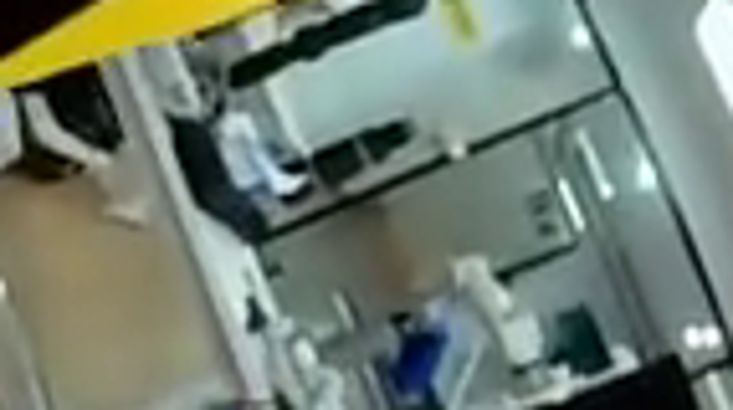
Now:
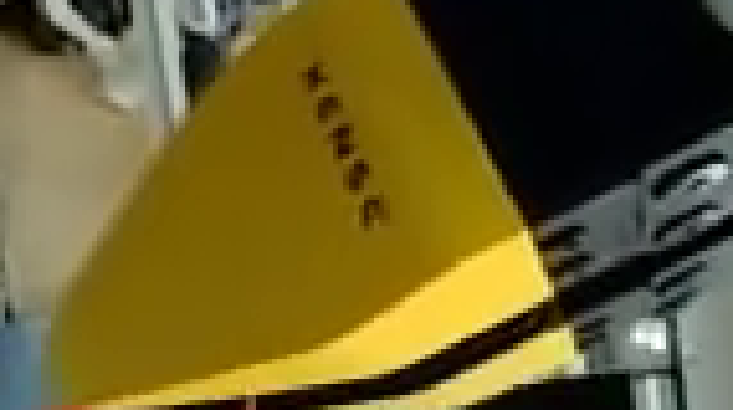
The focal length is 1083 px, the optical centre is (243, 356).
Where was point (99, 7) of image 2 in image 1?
[89, 124]
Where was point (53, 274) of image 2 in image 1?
[99, 393]
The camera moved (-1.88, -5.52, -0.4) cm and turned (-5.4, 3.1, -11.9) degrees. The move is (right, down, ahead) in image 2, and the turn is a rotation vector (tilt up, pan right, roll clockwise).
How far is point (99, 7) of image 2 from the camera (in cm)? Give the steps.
Match in image 1: (89, 124)
Lens distortion: too large to triangulate
Depth by eye ≈ 319.3 cm
